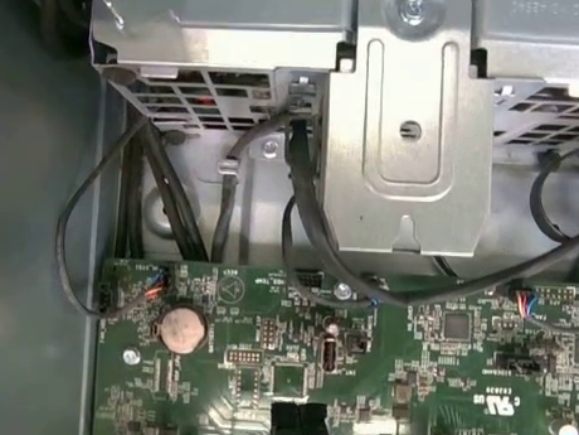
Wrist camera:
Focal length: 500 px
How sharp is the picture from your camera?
Slightly soft and grainy
I'd like the distance from the camera to the spot at pixel (x=400, y=375). I need it in meters. Roughly is fine. Number only.
0.22
Looking at this photo, is the round coin battery near (x=181, y=327) farther from the camera than the spot near (x=408, y=109)?
yes
The spot at pixel (x=252, y=52) nearer to the lens than the green circuit board near (x=433, y=361)?
yes
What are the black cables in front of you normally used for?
They carry power or data signals between parts of the machine.
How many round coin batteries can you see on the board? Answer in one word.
One
How far away does the spot at pixel (x=573, y=133) sit from the point where this was shot, in meters? Roughly is fine. Number only.
0.21
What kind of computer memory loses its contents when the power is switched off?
Volatile memory, such as RAM
